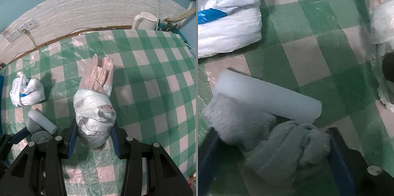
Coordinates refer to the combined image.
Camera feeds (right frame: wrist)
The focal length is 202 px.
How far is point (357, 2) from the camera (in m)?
0.179
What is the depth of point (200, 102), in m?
0.126
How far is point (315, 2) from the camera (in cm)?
16.8
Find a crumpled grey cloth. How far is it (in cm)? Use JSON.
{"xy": [274, 139], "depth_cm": 10.5}
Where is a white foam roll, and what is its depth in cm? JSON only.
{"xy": [271, 96], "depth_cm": 12.3}
